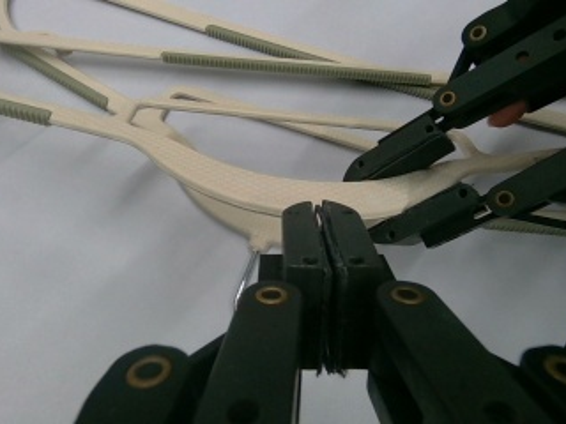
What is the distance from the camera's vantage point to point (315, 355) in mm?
78

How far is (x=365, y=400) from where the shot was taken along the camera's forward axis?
0.502ft

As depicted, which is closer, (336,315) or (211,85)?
(336,315)

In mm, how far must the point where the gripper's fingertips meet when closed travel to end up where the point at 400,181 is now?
41

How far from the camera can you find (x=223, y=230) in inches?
7.02

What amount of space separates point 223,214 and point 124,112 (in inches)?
3.11

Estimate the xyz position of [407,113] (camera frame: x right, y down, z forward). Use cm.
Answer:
(7.0, -5.5, 21.6)

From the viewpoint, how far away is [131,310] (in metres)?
0.161

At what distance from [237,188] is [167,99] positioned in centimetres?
11.1

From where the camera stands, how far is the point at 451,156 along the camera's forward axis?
0.663ft

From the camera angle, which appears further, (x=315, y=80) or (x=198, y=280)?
(x=315, y=80)

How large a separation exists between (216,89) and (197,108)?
19 millimetres

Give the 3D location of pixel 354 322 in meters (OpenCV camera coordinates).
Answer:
(0.014, 0.022, 0.075)

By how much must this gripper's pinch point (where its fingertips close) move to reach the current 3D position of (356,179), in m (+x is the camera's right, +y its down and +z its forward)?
(0.019, -0.020, 0.031)

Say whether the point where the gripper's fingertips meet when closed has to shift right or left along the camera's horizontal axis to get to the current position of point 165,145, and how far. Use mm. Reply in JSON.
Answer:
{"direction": "left", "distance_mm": 48}

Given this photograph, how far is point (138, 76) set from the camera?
0.212m

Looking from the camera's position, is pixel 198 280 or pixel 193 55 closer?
pixel 198 280

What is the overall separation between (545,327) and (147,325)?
174 millimetres

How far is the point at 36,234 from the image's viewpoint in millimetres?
171

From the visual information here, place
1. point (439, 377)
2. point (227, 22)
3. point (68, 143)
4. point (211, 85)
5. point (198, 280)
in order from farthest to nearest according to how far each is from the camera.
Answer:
point (227, 22) → point (211, 85) → point (68, 143) → point (198, 280) → point (439, 377)

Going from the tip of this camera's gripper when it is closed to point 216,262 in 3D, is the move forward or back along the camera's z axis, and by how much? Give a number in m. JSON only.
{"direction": "forward", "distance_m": 0.058}

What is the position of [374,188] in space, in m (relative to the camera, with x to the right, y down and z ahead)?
(0.029, -0.008, 0.124)

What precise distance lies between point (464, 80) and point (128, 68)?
17.4 cm

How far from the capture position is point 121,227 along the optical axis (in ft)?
0.575

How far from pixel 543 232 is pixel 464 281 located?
0.052 m

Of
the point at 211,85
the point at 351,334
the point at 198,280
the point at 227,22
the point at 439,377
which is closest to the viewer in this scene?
the point at 439,377

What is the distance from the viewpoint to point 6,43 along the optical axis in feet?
0.690
